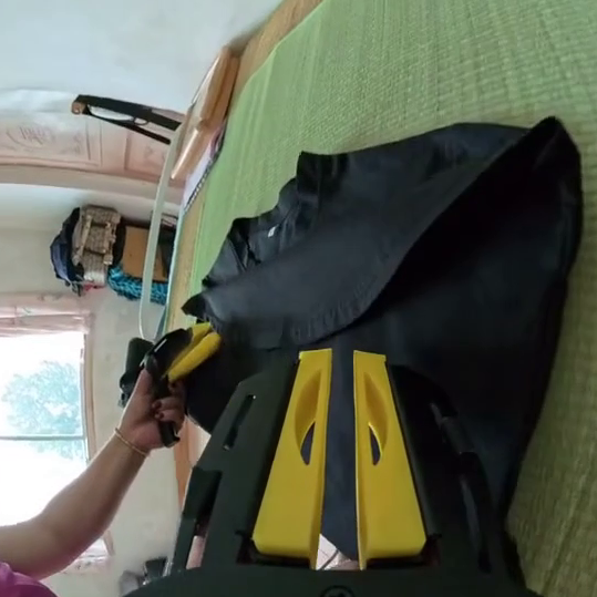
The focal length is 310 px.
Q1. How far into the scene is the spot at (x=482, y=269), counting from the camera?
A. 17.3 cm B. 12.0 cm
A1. A. 17.3 cm

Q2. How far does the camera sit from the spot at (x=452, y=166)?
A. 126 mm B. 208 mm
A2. B. 208 mm

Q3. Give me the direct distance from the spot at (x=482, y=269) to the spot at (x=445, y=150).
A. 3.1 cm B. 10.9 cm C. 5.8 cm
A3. B. 10.9 cm

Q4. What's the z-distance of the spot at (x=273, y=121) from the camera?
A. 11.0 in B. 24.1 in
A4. B. 24.1 in

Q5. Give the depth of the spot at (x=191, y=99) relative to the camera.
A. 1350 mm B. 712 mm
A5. A. 1350 mm

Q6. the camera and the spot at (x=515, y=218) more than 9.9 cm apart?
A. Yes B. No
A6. A. Yes

